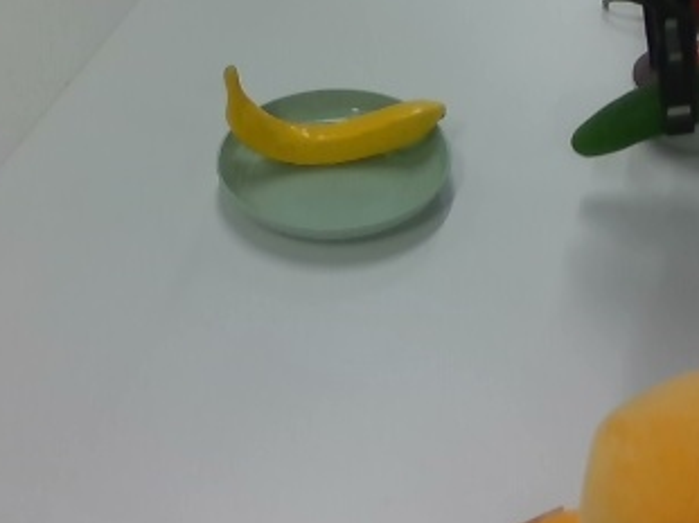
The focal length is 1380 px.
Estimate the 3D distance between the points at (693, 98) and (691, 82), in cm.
1.9
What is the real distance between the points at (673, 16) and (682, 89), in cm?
6.0
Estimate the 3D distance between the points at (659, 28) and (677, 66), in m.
0.032
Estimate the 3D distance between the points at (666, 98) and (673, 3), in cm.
7.2
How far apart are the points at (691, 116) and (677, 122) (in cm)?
1.3
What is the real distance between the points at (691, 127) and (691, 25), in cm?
8.8
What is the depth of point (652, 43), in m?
1.016
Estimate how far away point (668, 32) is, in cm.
98.5
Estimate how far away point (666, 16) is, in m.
0.984
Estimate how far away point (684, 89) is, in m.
1.011
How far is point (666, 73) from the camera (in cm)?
98.2
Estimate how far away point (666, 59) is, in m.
0.974
